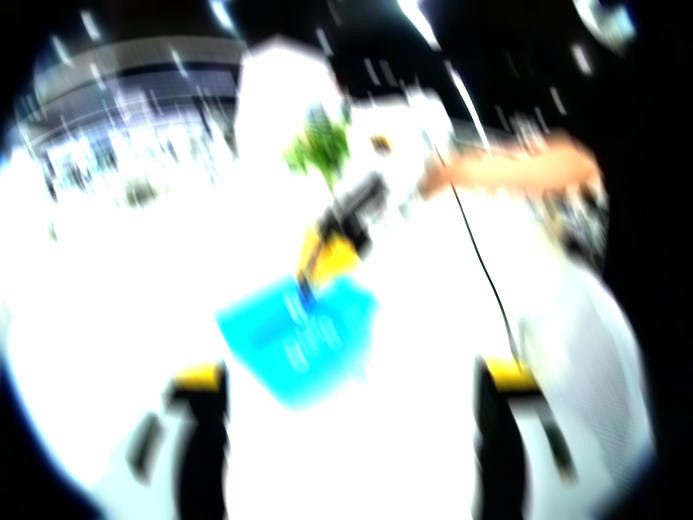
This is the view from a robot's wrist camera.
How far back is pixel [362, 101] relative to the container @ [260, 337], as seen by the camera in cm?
414.4 centimetres
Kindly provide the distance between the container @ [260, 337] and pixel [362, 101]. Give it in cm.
564.6 centimetres
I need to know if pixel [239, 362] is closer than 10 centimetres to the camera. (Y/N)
N
